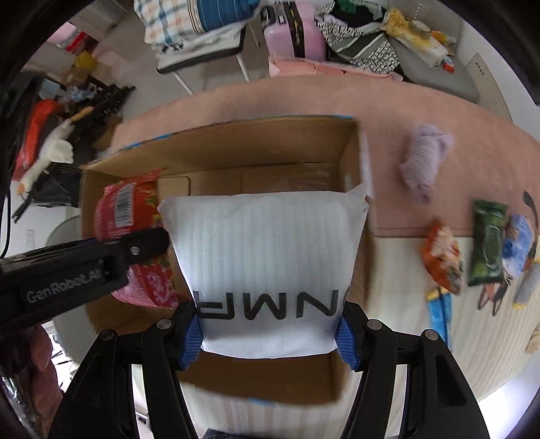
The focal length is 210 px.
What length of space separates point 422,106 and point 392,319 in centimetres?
32.1

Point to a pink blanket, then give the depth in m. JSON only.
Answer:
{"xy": [421, 104], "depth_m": 0.208}

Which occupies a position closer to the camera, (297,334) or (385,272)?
(297,334)

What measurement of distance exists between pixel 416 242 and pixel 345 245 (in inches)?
8.37

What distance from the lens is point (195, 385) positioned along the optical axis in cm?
16.1

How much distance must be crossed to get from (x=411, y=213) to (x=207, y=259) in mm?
257

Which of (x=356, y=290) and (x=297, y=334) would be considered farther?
(x=356, y=290)

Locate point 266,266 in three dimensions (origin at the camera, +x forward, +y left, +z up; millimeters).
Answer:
(88, 0, -16)

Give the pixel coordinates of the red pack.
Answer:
(128, 206)

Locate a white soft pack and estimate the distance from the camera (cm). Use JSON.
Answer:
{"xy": [266, 256], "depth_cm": 8.8}

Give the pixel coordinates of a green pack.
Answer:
(487, 243)

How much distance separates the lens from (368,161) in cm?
23.4

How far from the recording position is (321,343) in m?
0.09

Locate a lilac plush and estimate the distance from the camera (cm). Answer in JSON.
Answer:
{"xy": [423, 158], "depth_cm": 18.4}

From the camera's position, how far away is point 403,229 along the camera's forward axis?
228 millimetres

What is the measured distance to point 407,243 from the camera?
22.6cm

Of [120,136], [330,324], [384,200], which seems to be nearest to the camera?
[330,324]

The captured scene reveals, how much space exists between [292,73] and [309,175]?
60.6 cm

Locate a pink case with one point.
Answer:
[293,34]

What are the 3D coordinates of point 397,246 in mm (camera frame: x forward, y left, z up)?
(229, -167, -21)

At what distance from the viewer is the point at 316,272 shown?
86mm

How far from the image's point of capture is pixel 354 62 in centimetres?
53.8

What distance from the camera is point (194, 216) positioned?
0.300 ft
